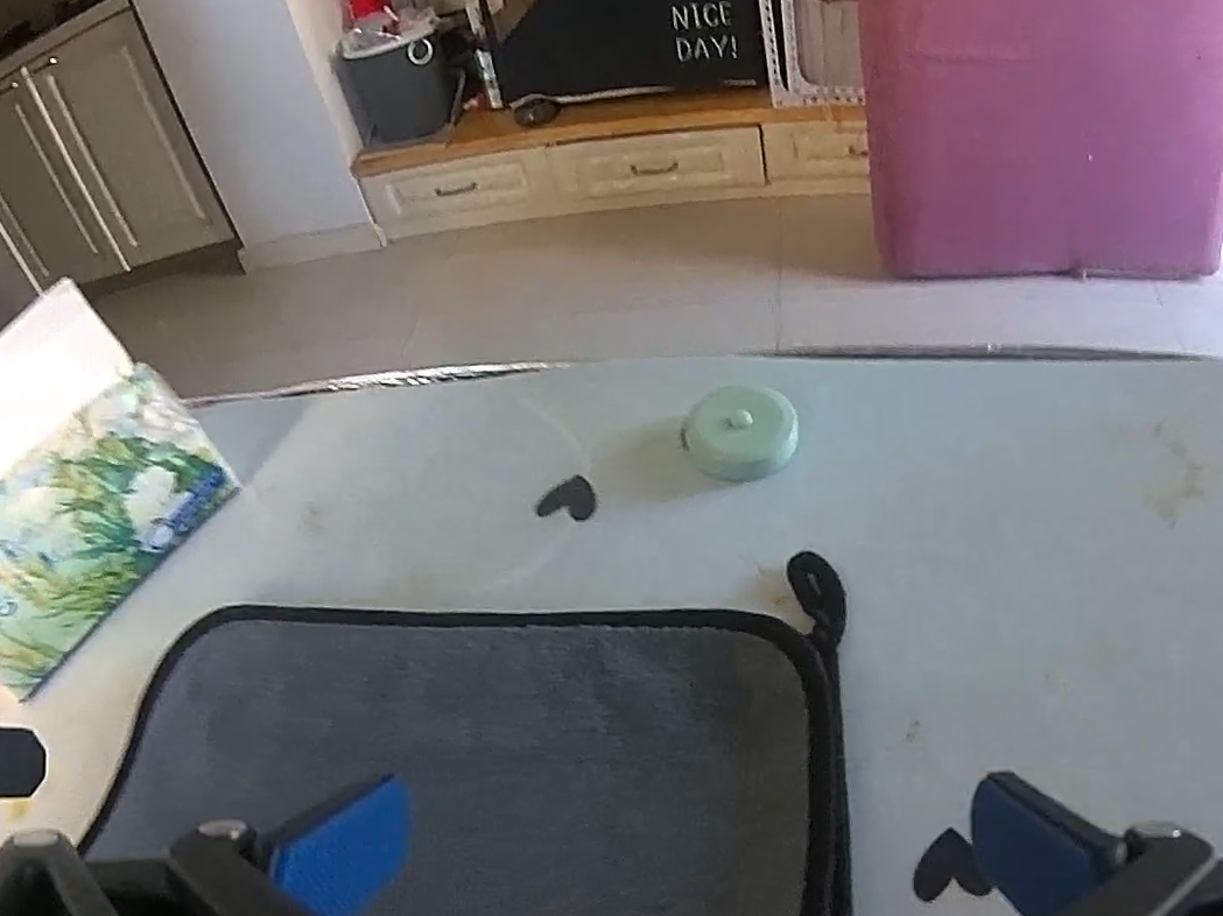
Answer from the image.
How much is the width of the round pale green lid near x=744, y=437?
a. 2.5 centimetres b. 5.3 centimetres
b
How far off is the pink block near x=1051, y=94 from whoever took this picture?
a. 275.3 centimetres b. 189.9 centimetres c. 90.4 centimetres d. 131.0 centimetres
d
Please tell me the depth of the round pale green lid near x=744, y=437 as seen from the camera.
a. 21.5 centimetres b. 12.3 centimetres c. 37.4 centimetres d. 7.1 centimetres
c
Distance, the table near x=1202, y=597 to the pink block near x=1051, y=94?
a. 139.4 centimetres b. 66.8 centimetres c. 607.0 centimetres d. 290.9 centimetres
a
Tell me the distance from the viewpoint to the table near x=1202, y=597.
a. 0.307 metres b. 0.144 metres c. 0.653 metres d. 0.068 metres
a
